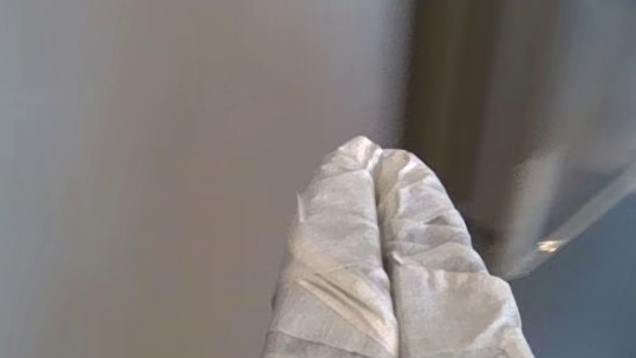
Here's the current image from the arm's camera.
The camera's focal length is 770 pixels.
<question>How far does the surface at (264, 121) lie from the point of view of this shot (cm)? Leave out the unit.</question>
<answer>42.1</answer>
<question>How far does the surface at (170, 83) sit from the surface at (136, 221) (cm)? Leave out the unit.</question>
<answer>7.3</answer>
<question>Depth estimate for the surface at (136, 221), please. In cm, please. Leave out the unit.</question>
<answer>38.8</answer>
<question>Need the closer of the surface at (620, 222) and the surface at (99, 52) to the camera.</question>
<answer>surface at (99, 52)</answer>
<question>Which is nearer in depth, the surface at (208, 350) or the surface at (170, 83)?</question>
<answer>surface at (170, 83)</answer>
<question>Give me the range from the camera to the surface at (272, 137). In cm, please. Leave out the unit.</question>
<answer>43.2</answer>
